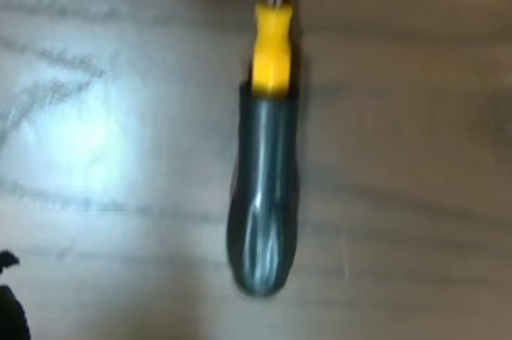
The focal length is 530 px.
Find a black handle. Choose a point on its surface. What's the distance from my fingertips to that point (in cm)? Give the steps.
Where the fingertips would meet: at (273, 329), depth ≈ 9.5 cm
Black handle: at (264, 211), depth ≈ 16.5 cm
Forward = object depth − fingertip depth = 16.5 − 9.5 = 7.0 cm
Right of the fingertips ≈ -0.3 cm
Down from the fingertips ≈ -1.1 cm
Total distance = √(forward² + right² + down²) = √(7.0² + (-0.3)² + (-1.1)²) = 7.1 cm
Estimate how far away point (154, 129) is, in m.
0.170
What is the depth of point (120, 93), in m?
0.164
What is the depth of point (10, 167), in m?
0.174
